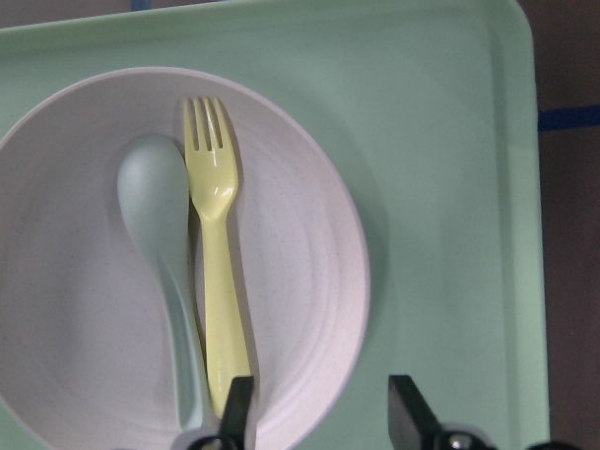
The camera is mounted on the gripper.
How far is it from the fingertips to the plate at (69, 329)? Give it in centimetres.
15.1
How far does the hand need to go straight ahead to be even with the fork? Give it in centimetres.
7.1
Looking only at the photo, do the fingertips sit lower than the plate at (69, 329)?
yes
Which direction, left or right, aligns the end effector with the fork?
left
